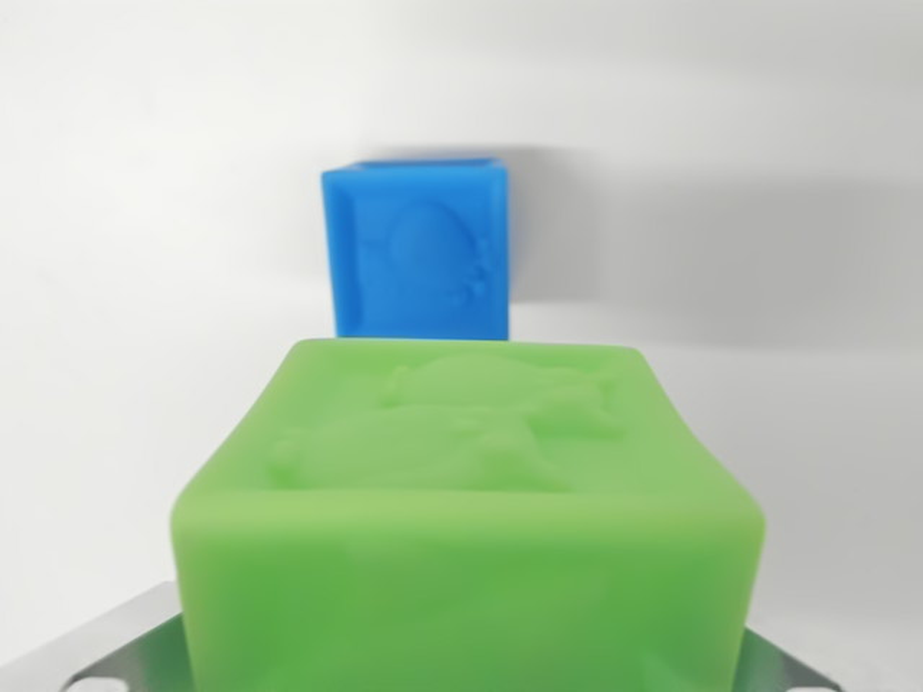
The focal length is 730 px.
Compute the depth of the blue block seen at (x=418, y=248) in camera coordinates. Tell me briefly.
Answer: The blue block seen at (x=418, y=248) appears at a camera distance of 0.219 metres.
